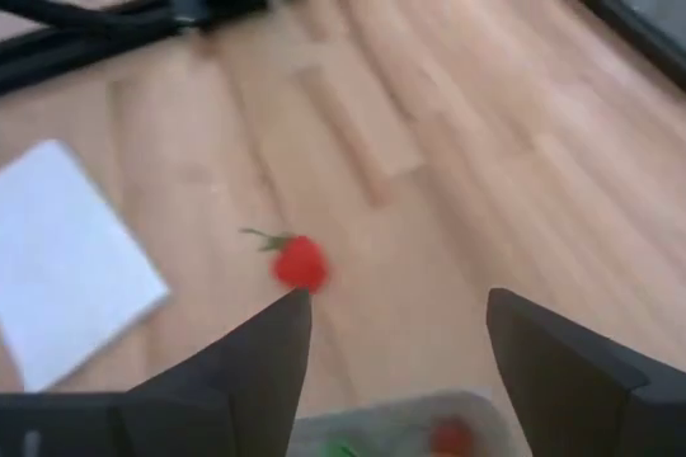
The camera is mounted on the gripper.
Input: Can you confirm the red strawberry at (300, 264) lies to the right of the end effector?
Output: No.
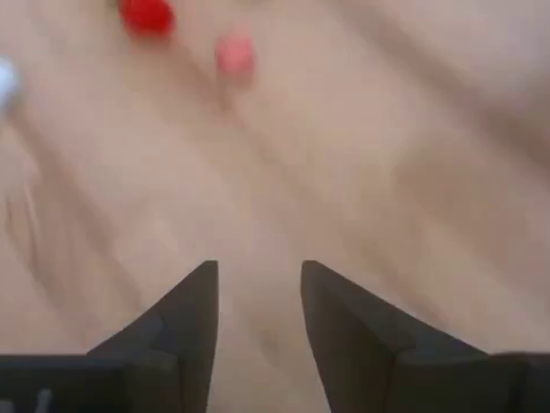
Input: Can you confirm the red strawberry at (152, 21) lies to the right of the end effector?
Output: No.
